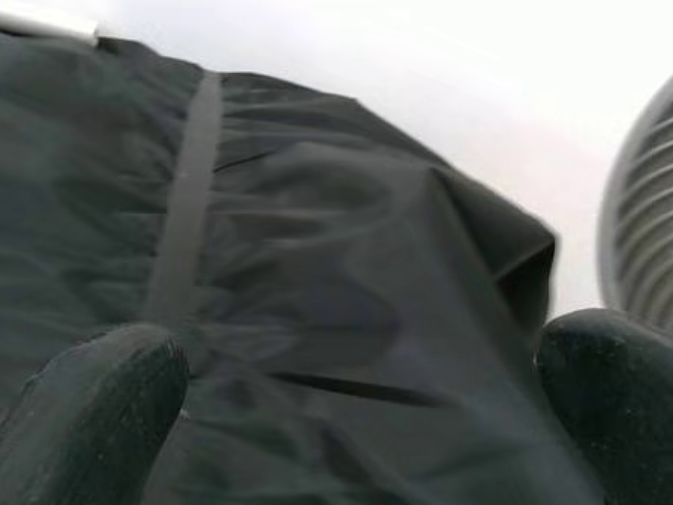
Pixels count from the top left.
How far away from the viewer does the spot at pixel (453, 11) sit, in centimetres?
61.3 cm from the camera.
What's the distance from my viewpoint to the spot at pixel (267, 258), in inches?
It's roughly 9.0 in from the lens.
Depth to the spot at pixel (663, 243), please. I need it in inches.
11.9 in, roughly.
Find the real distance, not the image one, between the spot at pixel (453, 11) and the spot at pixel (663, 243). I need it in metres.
Around 0.389 m.
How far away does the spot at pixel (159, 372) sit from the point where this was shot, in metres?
0.087 m or so.
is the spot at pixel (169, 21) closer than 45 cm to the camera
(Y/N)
N.
